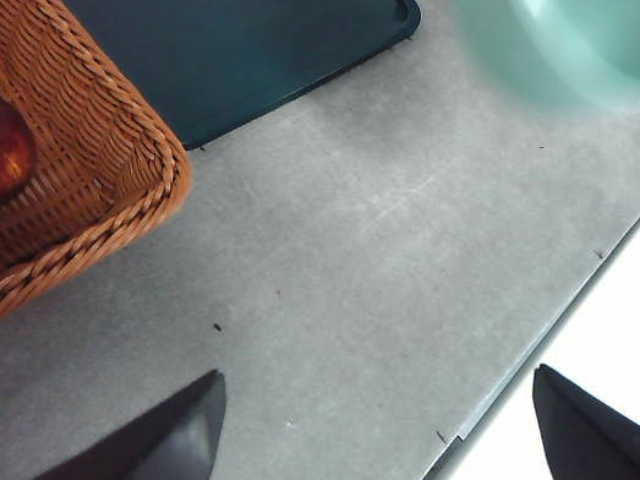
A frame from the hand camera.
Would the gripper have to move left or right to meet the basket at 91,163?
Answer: Left!
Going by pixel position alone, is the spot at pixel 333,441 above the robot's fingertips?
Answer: No.
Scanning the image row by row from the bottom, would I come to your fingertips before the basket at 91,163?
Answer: Yes.
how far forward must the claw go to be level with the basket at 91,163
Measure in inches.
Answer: 8.6 inches or so.
